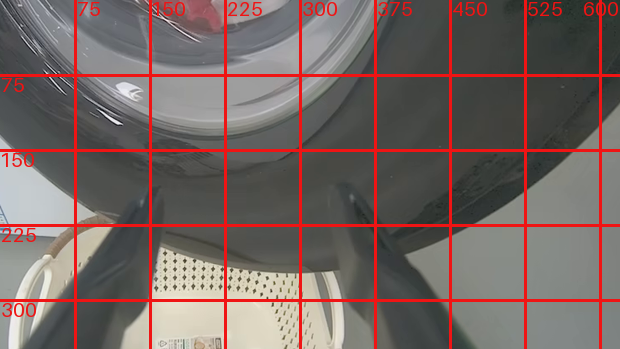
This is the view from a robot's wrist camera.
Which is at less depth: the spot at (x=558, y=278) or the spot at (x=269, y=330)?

The spot at (x=269, y=330) is nearer the lens.

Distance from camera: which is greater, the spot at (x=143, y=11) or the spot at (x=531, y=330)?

My answer is the spot at (x=531, y=330).

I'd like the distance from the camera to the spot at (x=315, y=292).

The camera is 44.4 cm from the spot at (x=315, y=292).

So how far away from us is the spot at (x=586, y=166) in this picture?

It's 93.1 cm away.

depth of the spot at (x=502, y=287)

Estimated at 66.0 cm.

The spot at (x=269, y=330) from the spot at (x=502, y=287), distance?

roughly 35.5 cm

